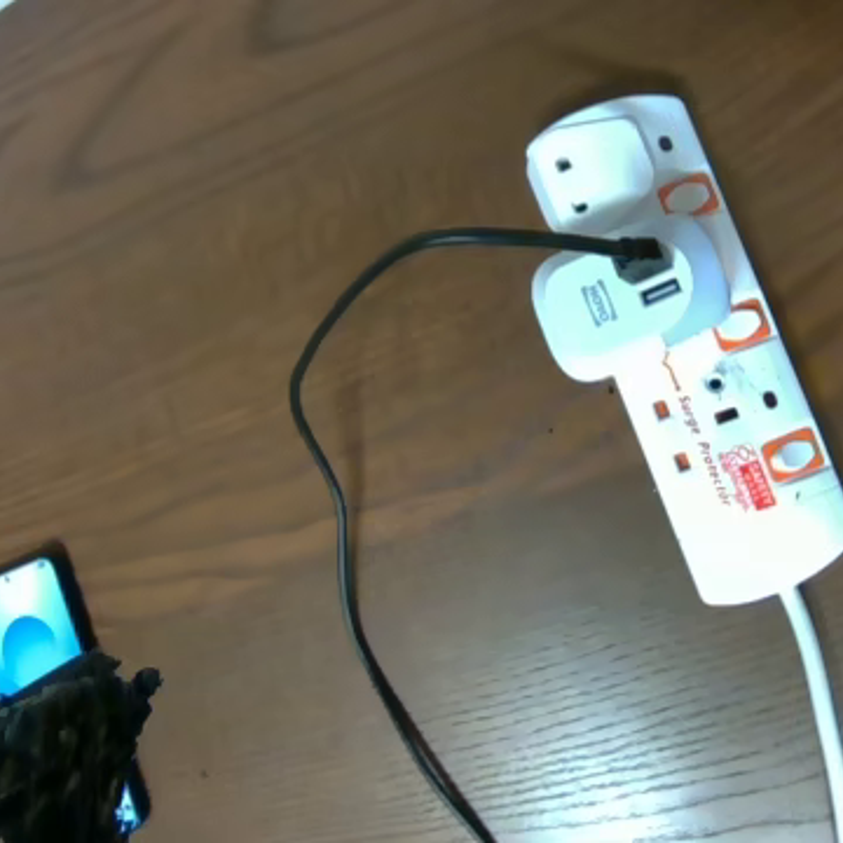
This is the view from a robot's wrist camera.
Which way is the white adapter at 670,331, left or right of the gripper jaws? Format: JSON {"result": "right"}
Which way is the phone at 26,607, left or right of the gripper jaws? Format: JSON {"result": "left"}
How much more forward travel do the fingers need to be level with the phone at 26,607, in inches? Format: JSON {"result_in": 10.5}
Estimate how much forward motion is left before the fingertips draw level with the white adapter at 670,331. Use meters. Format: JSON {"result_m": 0.188}
